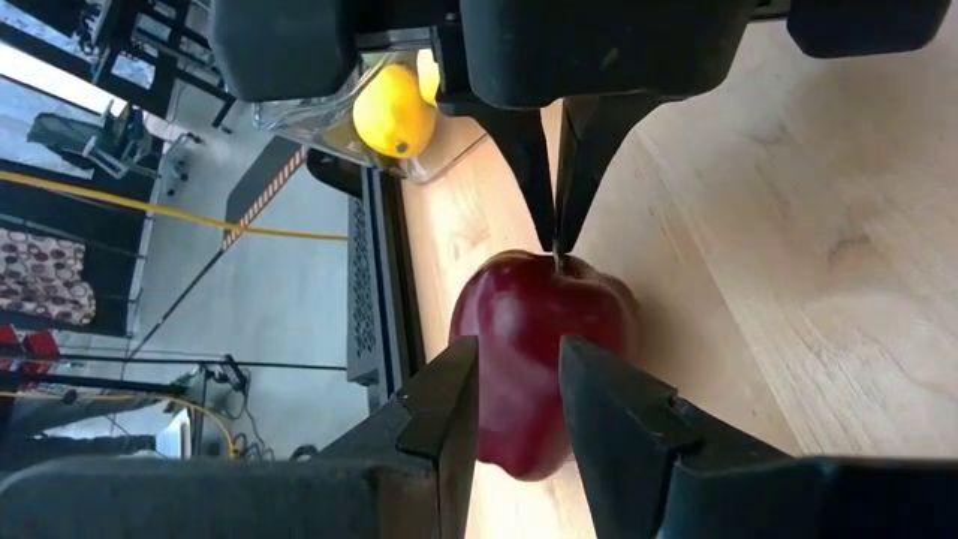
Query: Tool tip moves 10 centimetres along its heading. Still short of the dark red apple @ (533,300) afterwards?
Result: No.
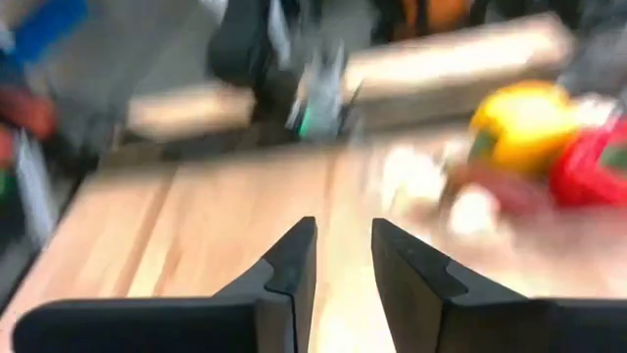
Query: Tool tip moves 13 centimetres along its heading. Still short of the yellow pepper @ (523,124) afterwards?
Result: Yes.
